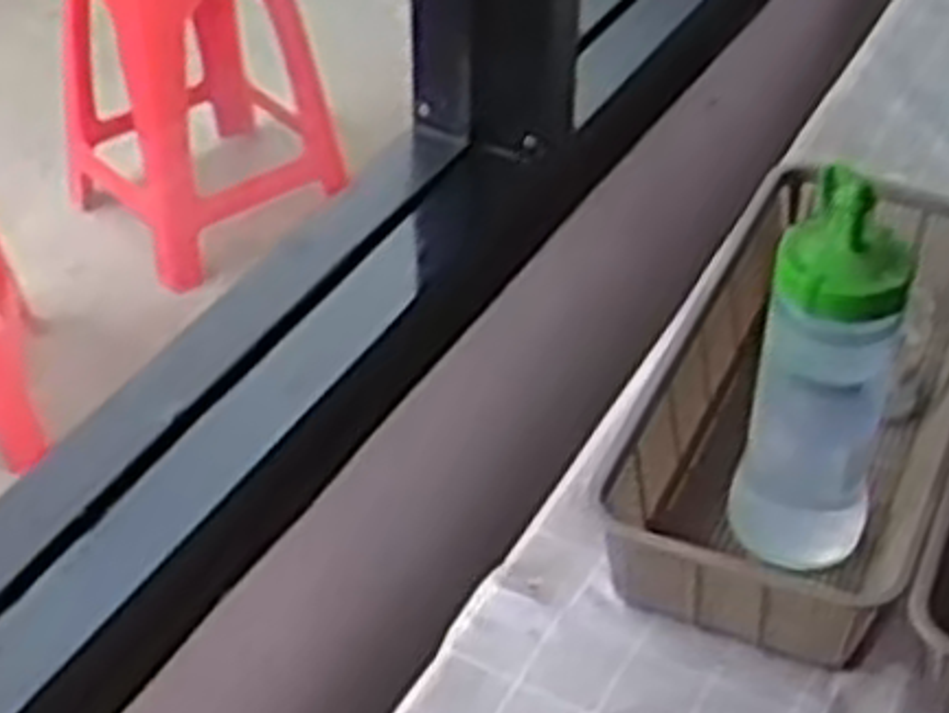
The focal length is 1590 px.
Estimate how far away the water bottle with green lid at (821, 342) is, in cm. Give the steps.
Edge pixels: (860, 172), (783, 567)
Actual size ≈ 19.3 cm
Apparent size = sqrt((860 - 783)^2 + (567 - 172)^2) = 402 px
Depth = focal length * actual size / apparent size = 1590 * 19.3 / 402 = 76.3 cm
